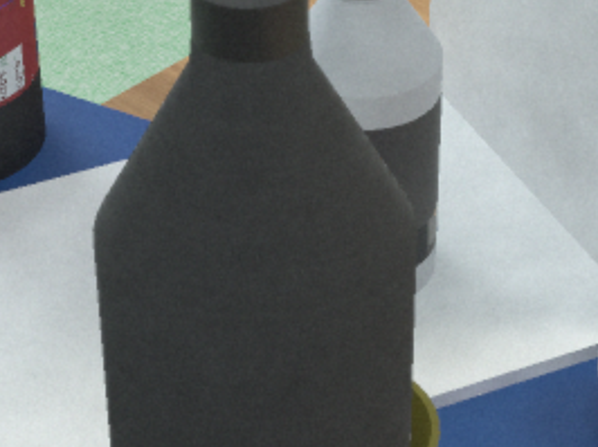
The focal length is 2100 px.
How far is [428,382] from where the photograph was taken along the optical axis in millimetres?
855

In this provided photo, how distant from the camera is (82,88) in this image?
104.44 inches

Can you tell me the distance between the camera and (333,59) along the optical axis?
2.715 feet

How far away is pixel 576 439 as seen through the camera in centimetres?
83.9

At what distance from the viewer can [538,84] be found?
921 mm

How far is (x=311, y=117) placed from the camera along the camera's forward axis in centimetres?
53.2
